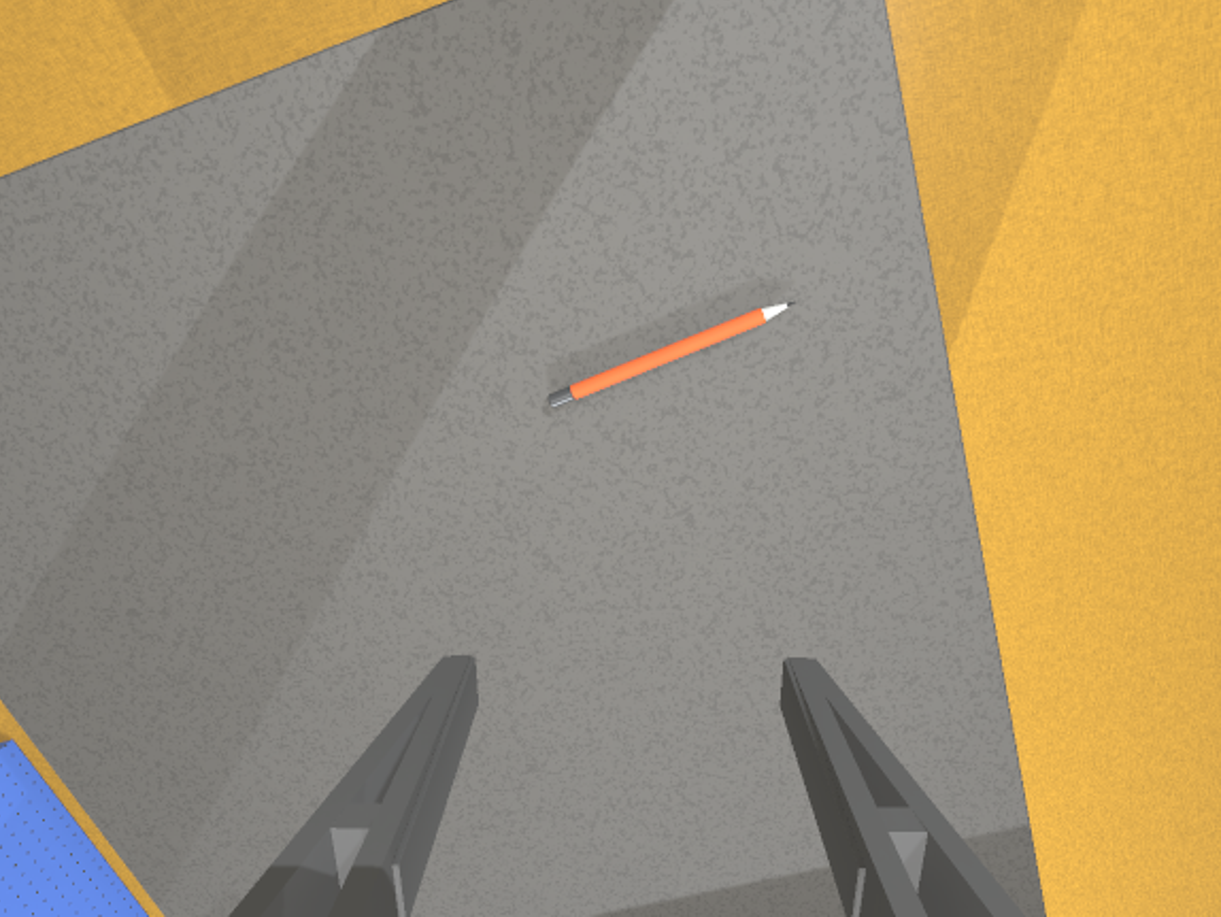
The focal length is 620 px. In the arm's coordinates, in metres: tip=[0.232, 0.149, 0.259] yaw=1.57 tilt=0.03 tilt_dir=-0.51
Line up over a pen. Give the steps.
Pen: pixel (664, 354)
Where the gripper would land: (637, 345)
Error right in the picture ≈ 0.015 m
Error up in the picture ≈ -0.003 m
Picture right, in the arm's axes = (cos(yaw), sin(yaw)) = (cos(1.57), sin(1.57)) = (0.001, 1.000)
Picture up, in the arm's axes = (-sin(yaw), cos(yaw)) = (-1.000, 0.001)
Move = error right × picture right + error up × picture up = 0.015 × (0.001, 1.000) + (-0.003) × (-1.000, 0.001) = (0.003, 0.015) m
Target = tip + move = (0.232, 0.149) + (0.003, 0.015) = (0.235, 0.164) m
Distance to move = √(0.003² + 0.015²) = 0.015 m
Lined up before the move (within 0.02 m)? 0.015 < 0.02, so yes
